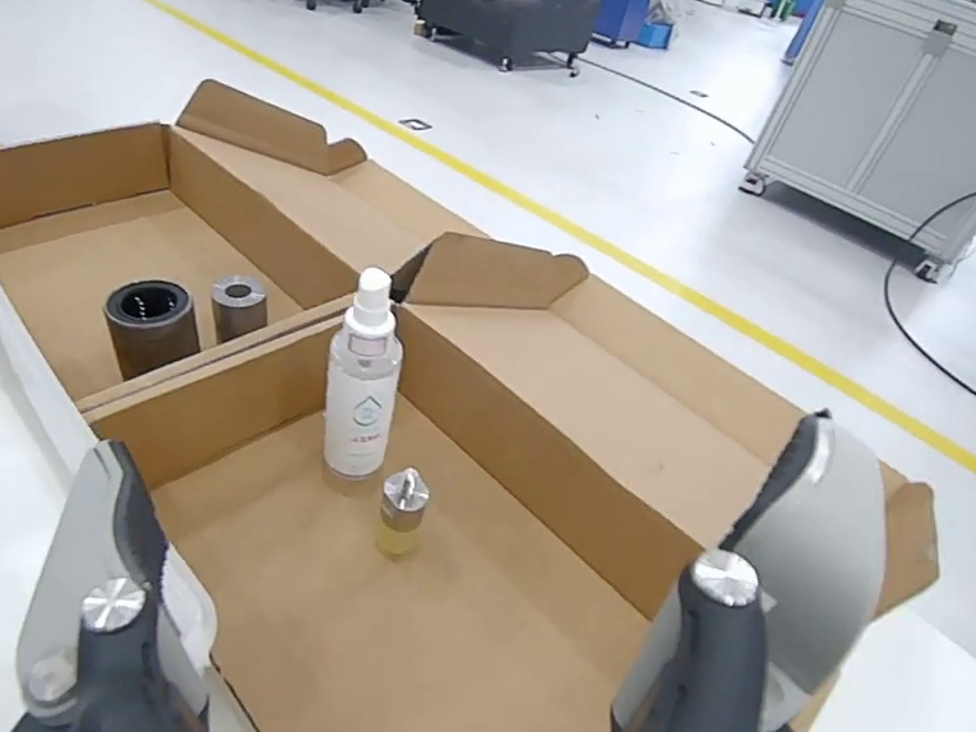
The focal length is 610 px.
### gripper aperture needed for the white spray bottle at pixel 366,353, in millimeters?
38

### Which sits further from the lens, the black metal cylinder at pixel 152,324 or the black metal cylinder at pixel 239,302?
black metal cylinder at pixel 239,302

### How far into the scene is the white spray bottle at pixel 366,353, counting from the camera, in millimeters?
323

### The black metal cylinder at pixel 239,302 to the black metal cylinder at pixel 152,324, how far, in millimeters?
71

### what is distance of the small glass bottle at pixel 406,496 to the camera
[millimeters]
328

